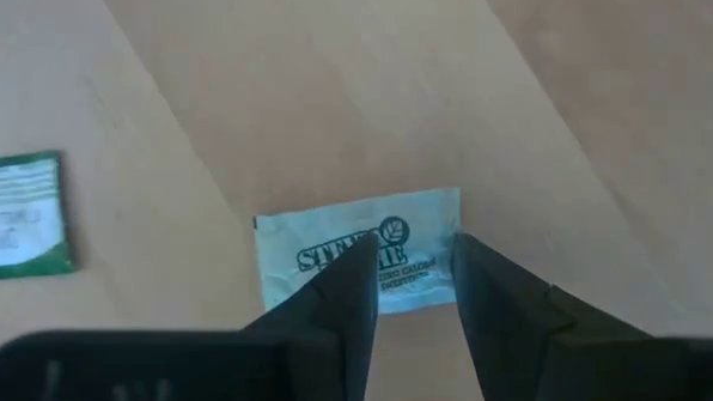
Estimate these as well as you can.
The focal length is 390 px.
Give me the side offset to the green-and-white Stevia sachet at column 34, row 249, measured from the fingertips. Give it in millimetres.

Looks like 116 millimetres left.

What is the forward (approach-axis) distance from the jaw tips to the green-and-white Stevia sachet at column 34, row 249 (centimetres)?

It's 0.7 centimetres.

